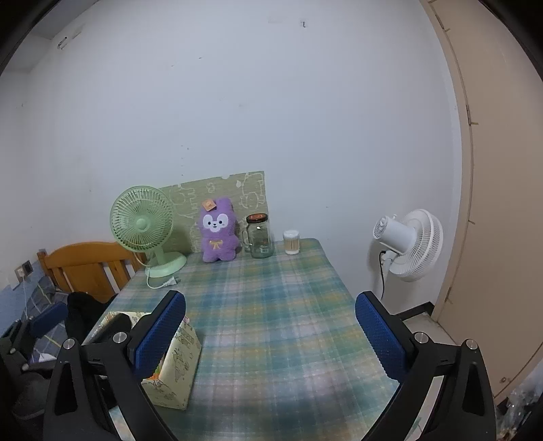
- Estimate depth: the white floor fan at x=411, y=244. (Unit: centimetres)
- The white floor fan at x=411, y=244 sits about 63.9 cm away.
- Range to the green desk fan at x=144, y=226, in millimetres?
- I'd estimate 545 mm.
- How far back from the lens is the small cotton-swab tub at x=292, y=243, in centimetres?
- Its depth is about 69.7 cm.
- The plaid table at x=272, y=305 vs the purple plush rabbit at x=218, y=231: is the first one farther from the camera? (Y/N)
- N
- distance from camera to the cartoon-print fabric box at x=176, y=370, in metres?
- It's roughly 0.245 m from the lens.
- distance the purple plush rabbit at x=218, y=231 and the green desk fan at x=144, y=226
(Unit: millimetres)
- 248 mm
